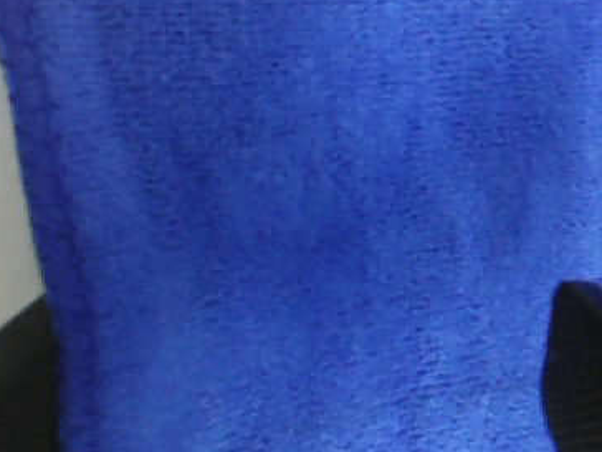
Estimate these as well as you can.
In the end effector frame, the vertical misalignment between the approach axis and the towel located at (376, 98) is 3.3 cm up.
In the left-right direction, the towel located at (376, 98) is displaced from the claw by 0.9 cm right.
Looking down the gripper's axis, the fingertips are behind the towel located at (376, 98) by 1.5 cm.
